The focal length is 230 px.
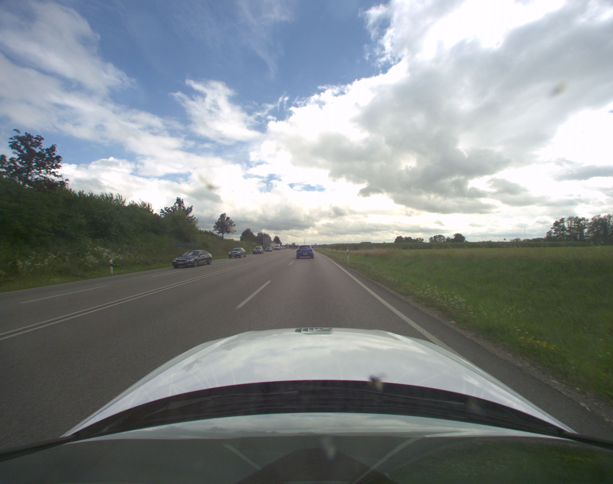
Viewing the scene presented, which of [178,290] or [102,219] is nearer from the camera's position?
[178,290]

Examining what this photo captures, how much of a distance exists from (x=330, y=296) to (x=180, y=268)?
1733 centimetres

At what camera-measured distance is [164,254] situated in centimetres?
2730

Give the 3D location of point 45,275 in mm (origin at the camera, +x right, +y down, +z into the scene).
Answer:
(-16292, 2122, 14076)

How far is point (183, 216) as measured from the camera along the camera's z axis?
1364 inches

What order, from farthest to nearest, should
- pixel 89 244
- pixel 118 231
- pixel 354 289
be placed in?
pixel 118 231
pixel 89 244
pixel 354 289

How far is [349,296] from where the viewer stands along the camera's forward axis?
20.7 ft

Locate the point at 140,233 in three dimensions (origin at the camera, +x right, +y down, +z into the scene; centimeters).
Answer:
(-2098, -92, 2823)

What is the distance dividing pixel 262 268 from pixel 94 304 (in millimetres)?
9062

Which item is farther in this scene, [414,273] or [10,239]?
[10,239]

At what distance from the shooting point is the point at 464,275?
786 cm

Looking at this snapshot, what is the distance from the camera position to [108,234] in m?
22.0

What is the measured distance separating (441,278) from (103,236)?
93.5 ft

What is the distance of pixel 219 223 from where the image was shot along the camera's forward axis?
5694 centimetres

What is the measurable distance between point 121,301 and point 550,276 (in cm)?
1165

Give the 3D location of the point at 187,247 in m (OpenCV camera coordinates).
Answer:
(-15.99, 0.82, 29.68)

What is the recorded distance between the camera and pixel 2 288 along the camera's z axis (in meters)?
11.5

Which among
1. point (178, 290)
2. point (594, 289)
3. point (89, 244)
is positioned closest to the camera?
point (594, 289)

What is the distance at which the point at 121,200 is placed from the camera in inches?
1474

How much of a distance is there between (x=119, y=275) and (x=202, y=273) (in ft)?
19.7

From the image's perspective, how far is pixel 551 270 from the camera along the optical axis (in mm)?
5800

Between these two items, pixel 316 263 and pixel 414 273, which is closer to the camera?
pixel 414 273

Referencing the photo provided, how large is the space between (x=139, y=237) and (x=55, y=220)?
10.4 metres
